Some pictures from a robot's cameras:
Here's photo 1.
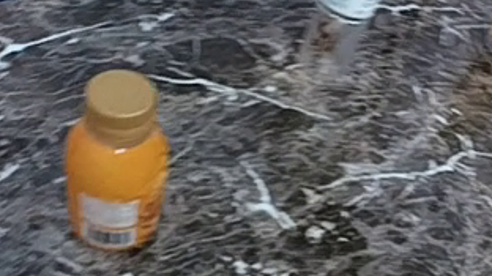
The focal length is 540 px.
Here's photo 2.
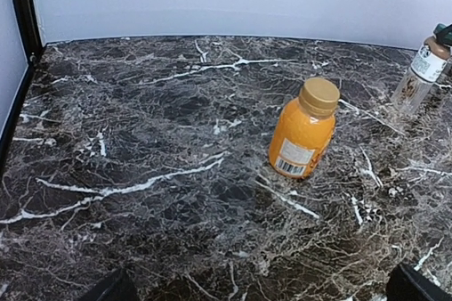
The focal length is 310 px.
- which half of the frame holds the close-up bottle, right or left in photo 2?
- Right
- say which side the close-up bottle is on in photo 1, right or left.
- Left
